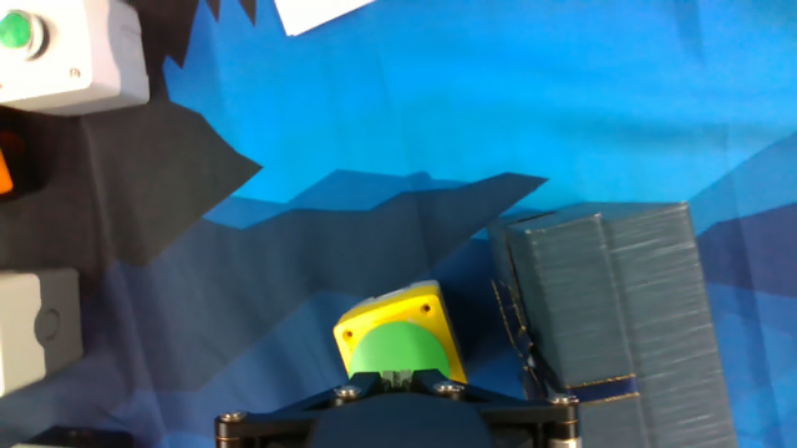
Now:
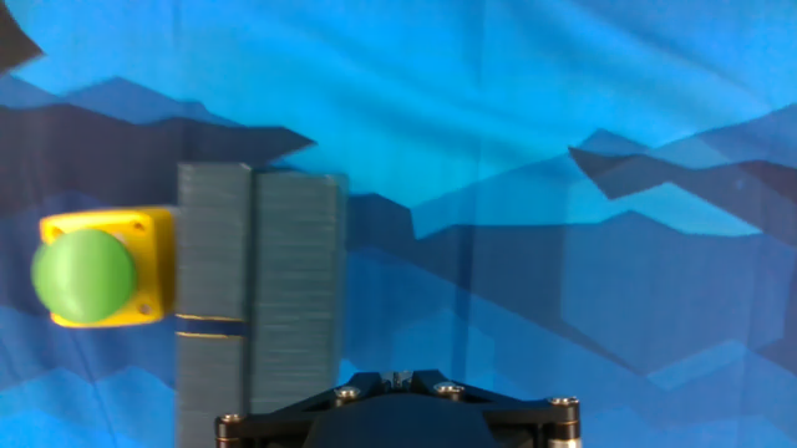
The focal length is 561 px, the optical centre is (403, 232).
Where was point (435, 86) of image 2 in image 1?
[658, 88]
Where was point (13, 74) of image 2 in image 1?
[237, 194]
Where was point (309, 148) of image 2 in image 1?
[541, 186]
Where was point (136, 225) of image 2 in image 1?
[423, 307]
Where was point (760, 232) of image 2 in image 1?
out of view
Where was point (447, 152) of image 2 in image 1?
[689, 150]
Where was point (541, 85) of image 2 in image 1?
[770, 56]
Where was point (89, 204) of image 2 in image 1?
[338, 300]
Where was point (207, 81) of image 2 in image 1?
[425, 150]
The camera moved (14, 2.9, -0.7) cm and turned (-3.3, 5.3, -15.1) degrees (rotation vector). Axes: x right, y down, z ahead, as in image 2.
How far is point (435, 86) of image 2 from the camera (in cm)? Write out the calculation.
Same point in image 1: (658, 88)
Lens distortion: small
Without the rotation = (658, 88) rotated by (3.3, -5.3, 15.1) degrees = (633, 123)
Parallax in x = 633 - 435 = 198 px
Pixels from centre = 633 - 403 = 230 px
Depth = (focal length * move right - pixels from centre * move ahead) / parallax = (561 * 14 - 230 * (-0.7)) / 198 = (7854 - (-161)) / 198 = 8015 / 198 = 40.5 cm
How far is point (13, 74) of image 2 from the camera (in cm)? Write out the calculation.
Same point in image 1: (237, 194)
Lens distortion: small
Without the rotation = (237, 194) rotated by (3.3, -5.3, 15.1) degrees = (199, 109)
Parallax in x = 199 - 13 = 186 px
Pixels from centre = 199 - 403 = -204 px
Depth = (focal length * move right - pixels from centre * move ahead) / parallax = (561 * 14 - (-204) * (-0.7)) / 186 = (7854 - 142.8) / 186 = 7711.2 / 186 = 41.5 cm
